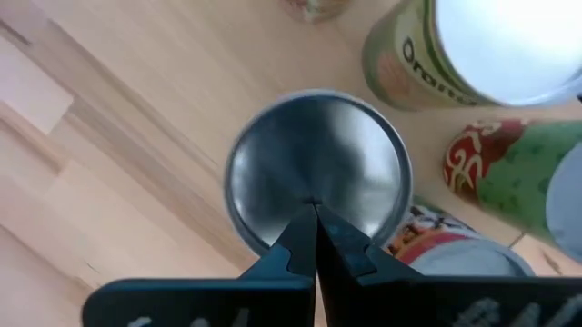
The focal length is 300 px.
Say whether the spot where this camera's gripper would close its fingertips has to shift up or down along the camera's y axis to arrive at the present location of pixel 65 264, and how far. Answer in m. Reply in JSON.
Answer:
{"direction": "down", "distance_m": 0.072}

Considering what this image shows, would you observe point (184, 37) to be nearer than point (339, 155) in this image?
No

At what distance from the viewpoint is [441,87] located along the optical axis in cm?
11.2

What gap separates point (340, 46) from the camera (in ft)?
0.628

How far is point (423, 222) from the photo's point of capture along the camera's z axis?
151mm

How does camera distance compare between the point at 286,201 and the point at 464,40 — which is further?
the point at 286,201

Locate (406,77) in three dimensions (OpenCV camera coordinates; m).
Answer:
(0.051, -0.039, 0.131)

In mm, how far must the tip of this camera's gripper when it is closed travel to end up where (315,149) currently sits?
32

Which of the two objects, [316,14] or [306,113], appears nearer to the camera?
[306,113]

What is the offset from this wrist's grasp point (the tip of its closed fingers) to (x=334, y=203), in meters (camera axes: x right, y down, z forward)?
(0.009, -0.002, 0.019)

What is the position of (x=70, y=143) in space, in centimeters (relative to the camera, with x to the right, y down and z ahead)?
(-18.5, -1.9, 24.9)

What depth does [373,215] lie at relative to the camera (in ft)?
0.432

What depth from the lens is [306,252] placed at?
0.070 meters

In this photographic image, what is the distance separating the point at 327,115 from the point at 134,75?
0.465ft

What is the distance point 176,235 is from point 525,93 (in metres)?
0.257

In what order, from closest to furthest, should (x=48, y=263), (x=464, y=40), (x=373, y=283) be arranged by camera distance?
(x=373, y=283) < (x=464, y=40) < (x=48, y=263)

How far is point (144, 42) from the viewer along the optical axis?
192mm

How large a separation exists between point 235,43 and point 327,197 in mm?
124

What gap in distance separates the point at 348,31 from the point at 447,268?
147 mm

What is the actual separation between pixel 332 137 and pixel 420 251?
6.3 centimetres

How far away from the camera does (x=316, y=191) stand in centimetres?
12.7

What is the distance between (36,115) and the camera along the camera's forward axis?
0.246 meters

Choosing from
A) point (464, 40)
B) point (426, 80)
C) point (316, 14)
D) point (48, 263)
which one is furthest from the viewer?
point (48, 263)

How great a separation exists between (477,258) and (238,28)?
183 millimetres

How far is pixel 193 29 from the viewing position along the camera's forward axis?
190mm

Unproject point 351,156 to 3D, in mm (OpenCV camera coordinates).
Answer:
(27, -4, 130)

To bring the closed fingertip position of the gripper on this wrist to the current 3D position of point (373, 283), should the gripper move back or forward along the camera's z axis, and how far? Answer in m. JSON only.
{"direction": "back", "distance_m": 0.054}
